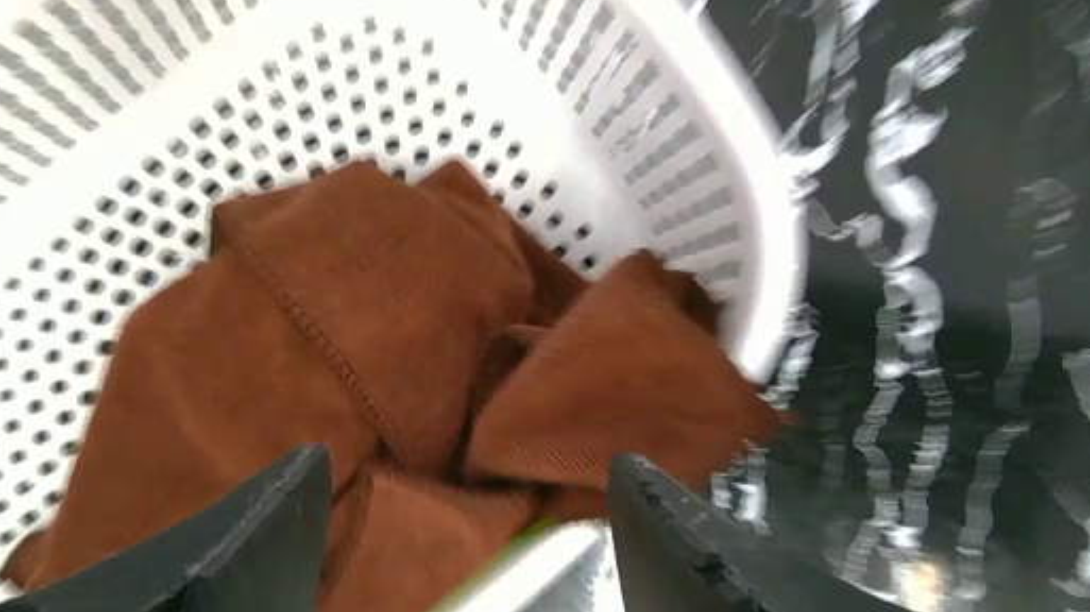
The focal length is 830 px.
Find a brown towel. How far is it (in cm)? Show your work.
Position in the image: (370, 315)
Opposite edges: (15, 580), (582, 279)
Span in pixels = sqrt((582 - 15)^2 + (580 - 279)^2) = 642 px
Actual span ≈ 24.6 cm
Distance = focal length * actual span / span in pixels = 830 * 24.6 / 642 = 31.8 cm
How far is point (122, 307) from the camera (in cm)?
32.3
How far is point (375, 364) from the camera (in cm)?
28.9
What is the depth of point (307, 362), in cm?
29.8
